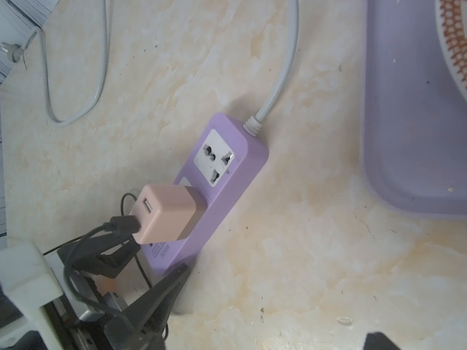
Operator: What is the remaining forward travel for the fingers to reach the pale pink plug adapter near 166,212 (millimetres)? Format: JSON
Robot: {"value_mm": 84}
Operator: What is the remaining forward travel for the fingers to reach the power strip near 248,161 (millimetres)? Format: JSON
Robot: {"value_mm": 116}
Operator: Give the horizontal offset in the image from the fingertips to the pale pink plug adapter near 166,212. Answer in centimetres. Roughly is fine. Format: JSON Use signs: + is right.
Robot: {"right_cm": -7}
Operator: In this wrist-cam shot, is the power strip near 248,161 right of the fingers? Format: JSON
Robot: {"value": false}
